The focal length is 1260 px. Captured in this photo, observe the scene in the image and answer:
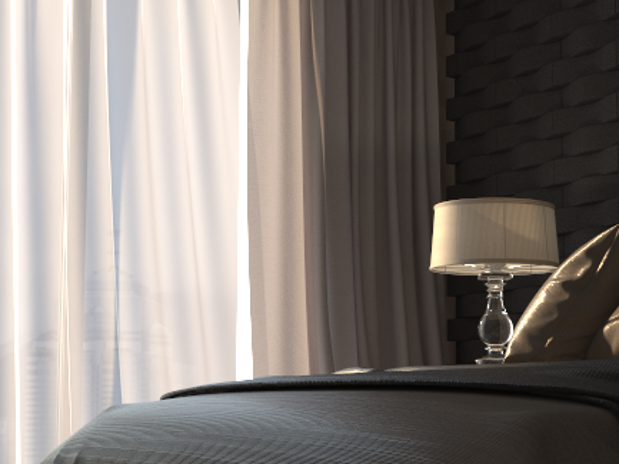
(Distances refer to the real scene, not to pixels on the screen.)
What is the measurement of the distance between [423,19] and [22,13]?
1.87 metres

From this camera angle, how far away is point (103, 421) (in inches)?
116

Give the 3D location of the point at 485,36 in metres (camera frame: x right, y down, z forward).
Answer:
(0.76, -0.86, 5.46)

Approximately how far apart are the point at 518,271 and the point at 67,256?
5.38 ft

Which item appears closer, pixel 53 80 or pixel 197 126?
pixel 53 80

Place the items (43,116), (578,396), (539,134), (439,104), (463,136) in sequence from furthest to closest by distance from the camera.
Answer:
(439,104) > (463,136) > (539,134) > (43,116) > (578,396)

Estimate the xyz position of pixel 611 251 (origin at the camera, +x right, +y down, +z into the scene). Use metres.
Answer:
(0.74, 0.05, 3.03)

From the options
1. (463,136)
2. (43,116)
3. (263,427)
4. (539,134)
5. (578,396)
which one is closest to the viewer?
(578,396)

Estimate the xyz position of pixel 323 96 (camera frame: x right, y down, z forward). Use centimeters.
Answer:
(7, -57, 537)

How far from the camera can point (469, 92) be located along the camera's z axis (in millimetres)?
5542

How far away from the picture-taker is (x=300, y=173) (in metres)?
5.28

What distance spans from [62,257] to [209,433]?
247 centimetres

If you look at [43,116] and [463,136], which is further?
[463,136]

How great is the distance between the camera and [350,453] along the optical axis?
184 cm

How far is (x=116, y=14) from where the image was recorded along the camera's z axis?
4985mm

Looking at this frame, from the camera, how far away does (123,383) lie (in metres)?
4.87

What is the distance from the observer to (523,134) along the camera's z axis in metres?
5.18

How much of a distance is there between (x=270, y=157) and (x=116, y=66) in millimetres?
707

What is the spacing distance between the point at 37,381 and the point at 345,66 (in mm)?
1848

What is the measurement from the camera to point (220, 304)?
5113 millimetres

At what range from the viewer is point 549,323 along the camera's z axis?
309 centimetres

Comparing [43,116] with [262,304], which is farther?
[262,304]

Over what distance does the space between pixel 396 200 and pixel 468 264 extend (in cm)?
123
